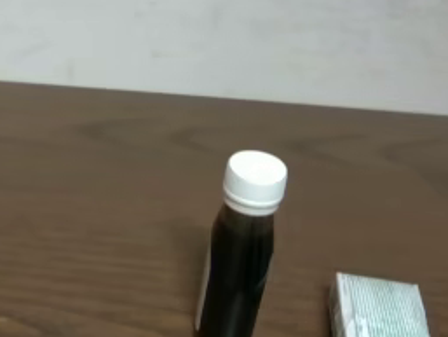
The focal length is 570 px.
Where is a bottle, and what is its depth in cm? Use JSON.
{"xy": [241, 247], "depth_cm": 28.1}
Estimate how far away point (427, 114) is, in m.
0.637
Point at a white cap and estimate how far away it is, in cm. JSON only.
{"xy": [257, 168], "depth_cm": 27.1}
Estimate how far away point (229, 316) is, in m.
0.299
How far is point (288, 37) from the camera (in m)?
0.584
